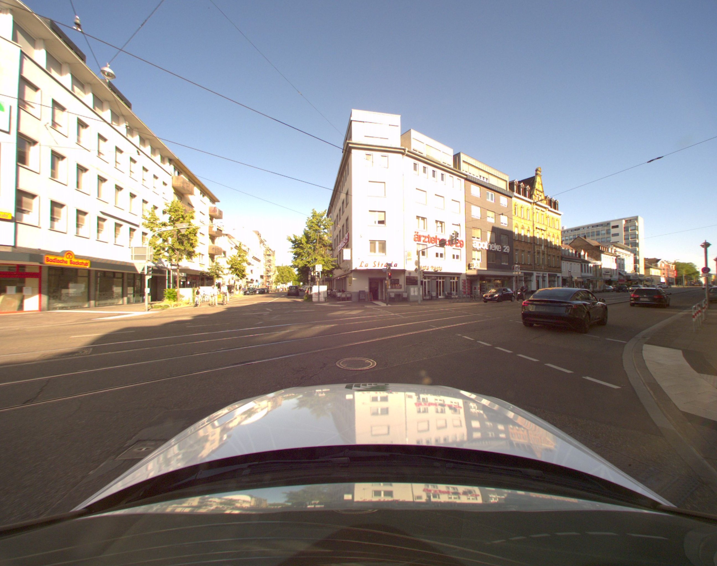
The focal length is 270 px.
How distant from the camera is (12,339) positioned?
783 cm

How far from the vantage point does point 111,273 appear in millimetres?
21410

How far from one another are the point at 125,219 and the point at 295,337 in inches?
962

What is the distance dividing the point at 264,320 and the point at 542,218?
54862 mm

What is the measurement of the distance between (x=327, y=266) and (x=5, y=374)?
84.5 ft

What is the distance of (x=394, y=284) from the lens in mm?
28314

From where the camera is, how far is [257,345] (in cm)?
691

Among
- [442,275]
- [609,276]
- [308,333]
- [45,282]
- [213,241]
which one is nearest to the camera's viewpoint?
[308,333]

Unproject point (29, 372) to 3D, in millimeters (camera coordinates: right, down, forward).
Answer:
(-5827, 1564, 4682)

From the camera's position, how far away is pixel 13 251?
46.4 feet

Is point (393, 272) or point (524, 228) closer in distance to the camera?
point (393, 272)

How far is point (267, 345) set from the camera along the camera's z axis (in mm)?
6731

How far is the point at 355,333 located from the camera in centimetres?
851

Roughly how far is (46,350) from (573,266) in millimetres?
76170

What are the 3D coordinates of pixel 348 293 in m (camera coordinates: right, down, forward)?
(-1.68, 1.27, 29.86)

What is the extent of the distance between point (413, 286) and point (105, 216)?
2699 cm

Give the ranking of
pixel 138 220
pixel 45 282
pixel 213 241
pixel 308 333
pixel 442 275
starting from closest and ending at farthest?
pixel 308 333 < pixel 45 282 < pixel 138 220 < pixel 442 275 < pixel 213 241

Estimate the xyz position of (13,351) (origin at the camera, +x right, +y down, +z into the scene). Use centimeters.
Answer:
(-811, 160, 621)

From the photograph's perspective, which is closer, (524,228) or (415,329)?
(415,329)

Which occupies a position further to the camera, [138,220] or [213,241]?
[213,241]

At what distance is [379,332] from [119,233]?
2554cm

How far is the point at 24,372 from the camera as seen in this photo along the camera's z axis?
4620 millimetres

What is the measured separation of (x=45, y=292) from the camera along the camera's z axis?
52.0 feet
